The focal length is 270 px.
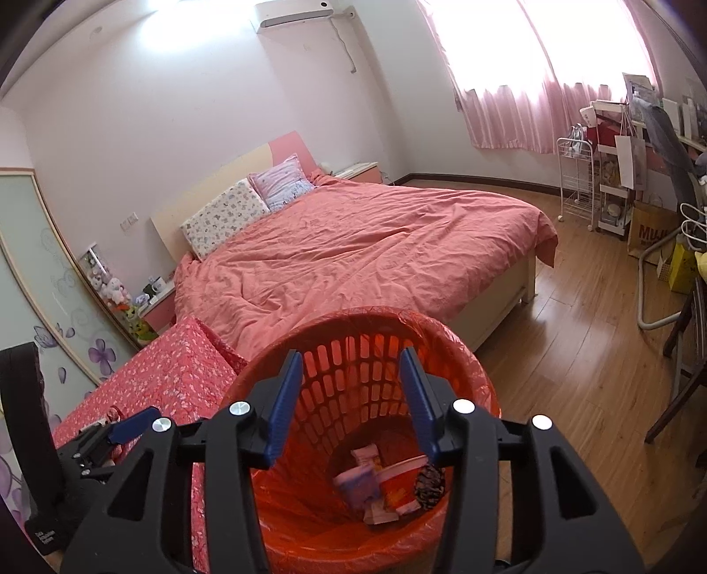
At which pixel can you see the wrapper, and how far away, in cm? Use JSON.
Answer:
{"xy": [358, 479], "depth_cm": 29.8}

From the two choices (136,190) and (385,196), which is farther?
(136,190)

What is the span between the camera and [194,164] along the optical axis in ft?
5.729

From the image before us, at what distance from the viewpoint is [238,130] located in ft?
6.003

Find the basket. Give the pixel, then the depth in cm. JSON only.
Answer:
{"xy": [362, 336], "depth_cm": 30.4}

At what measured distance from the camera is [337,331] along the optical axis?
307 millimetres

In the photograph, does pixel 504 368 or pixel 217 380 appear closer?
pixel 217 380

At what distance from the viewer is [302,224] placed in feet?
4.836

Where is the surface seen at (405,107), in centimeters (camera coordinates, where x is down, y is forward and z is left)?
(-180.5, 224.5, -52.4)

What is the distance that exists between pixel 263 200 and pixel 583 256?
7.072 ft

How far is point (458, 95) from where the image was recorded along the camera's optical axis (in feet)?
5.453

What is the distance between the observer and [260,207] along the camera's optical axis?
1.894 m

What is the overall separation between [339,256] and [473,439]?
3.087ft

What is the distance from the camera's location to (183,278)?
1.540m

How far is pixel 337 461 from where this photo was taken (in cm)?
36.3

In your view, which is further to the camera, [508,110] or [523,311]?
[508,110]

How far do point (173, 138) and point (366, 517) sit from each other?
2.460 m

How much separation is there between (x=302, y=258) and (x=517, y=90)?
6.061 feet

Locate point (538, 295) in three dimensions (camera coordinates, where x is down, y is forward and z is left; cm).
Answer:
(2.8, 101.1, -82.3)
